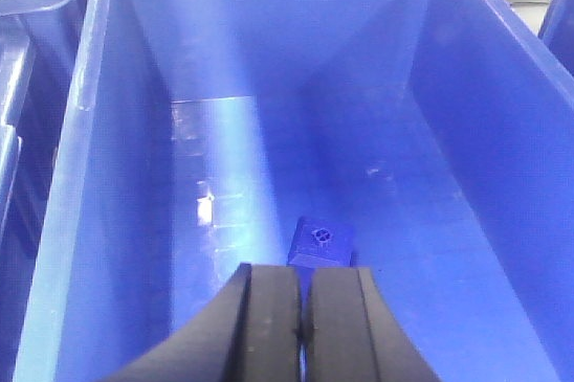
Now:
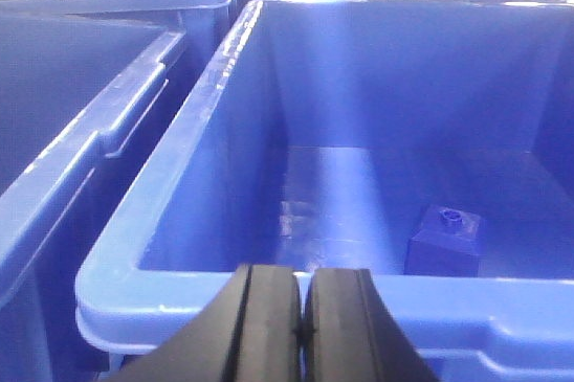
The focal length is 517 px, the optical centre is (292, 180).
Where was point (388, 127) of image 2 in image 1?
[270, 74]
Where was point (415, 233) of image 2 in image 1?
[293, 256]
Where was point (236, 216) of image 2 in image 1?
[125, 263]
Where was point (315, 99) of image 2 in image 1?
[192, 56]
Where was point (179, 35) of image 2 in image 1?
[23, 51]
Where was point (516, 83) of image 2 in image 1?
[391, 23]
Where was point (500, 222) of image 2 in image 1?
[374, 181]
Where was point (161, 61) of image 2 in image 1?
[9, 115]
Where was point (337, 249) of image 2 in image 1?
[230, 239]
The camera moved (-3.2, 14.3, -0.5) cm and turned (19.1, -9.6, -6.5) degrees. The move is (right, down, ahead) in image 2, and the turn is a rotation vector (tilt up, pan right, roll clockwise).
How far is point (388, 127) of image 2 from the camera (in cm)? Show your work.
Match in image 1: (270, 74)
Lens distortion: small
Corrected for the turn = (270, 74) rotated by (-19.1, 9.6, 6.5) degrees = (360, 251)
Shift in y = 251 − 127 = 124 px
Pixels from centre = 251 − 180 = 71 px
Depth = (focal length × move down − pixels from centre × move ahead) / shift = (517 × 14.3 − 71 × (-0.5)) / 124 = (7393.1 − (-35.5)) / 124 = 7428.6 / 124 = 59.9 cm
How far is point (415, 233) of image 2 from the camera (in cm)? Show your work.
Match in image 1: (293, 256)
Lens distortion: small
Corrected for the turn = (293, 256) rotated by (-19.1, 9.6, 6.5) degrees = (366, 456)
Shift in y = 456 − 233 = 223 px
Pixels from centre = 456 − 180 = 276 px
Depth = (focal length × move down − pixels from centre × move ahead) / shift = (517 × 14.3 − 276 × (-0.5)) / 223 = (7393.1 − (-138)) / 223 = 7531.1 / 223 = 33.8 cm
